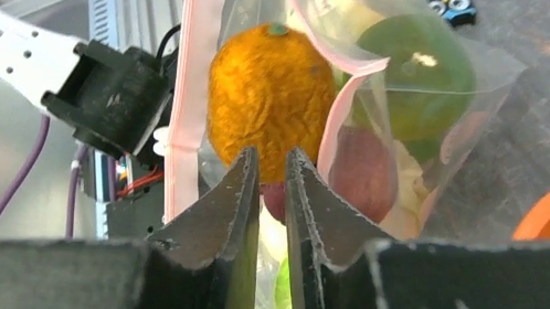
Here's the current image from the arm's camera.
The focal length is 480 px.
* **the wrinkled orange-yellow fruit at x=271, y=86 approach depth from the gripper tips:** 2.8 cm
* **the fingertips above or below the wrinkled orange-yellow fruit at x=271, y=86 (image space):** below
